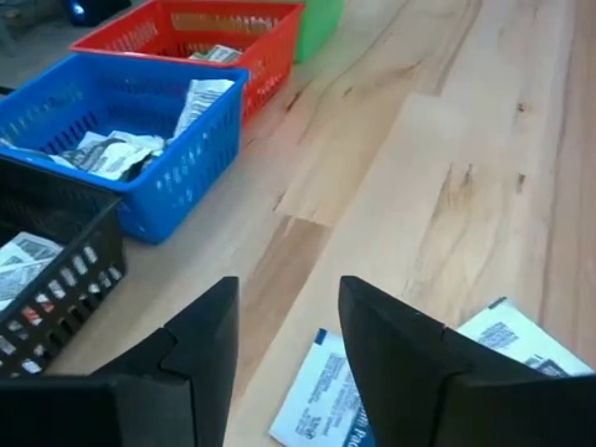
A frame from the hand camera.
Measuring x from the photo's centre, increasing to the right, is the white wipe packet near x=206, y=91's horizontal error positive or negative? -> negative
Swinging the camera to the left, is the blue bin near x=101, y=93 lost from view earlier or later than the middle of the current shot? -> later
